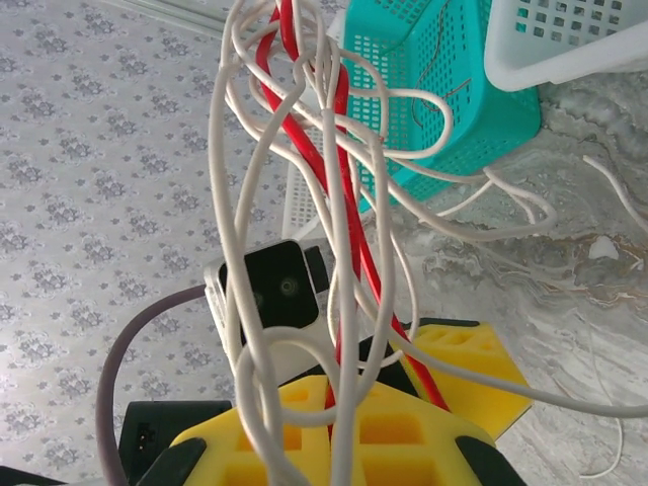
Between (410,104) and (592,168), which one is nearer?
(592,168)

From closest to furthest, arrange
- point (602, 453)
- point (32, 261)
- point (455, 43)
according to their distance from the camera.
point (602, 453), point (455, 43), point (32, 261)

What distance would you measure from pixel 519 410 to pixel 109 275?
2.349ft

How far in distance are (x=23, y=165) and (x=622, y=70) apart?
80.4 cm

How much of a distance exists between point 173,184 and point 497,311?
603 mm

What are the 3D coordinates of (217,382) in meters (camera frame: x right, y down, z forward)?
(-0.205, 0.264, 0.748)

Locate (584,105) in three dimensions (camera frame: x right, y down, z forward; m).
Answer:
(0.213, -0.113, 0.321)

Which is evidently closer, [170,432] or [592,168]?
[170,432]

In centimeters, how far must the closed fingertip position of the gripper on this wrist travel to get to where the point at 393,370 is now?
8.4

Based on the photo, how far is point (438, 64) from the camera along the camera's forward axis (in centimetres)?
52.3

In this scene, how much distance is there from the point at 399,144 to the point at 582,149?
0.26 m

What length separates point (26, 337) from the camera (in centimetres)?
63.8

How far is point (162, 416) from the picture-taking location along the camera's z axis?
21.3 cm

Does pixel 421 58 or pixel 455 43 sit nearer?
pixel 455 43

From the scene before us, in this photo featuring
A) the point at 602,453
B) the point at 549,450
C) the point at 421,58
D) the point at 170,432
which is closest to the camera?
the point at 170,432

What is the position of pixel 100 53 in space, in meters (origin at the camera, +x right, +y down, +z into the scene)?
(-0.404, -0.343, 0.704)

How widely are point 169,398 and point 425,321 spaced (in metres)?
0.67

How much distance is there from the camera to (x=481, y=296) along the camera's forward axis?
397mm

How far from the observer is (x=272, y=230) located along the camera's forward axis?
2.635 ft

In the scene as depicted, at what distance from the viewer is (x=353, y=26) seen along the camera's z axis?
588mm

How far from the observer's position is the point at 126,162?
710mm

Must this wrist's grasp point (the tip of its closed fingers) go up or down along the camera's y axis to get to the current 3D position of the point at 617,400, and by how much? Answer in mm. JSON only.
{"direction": "down", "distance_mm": 71}

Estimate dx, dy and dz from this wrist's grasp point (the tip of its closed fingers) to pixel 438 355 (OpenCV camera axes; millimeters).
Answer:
(40, 5, 50)

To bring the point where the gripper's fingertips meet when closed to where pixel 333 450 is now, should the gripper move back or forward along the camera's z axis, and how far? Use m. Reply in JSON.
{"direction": "back", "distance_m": 0.035}

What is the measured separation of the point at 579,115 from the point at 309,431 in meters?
0.36

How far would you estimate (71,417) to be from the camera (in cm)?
65.6

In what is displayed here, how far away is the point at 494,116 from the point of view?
31.3 cm
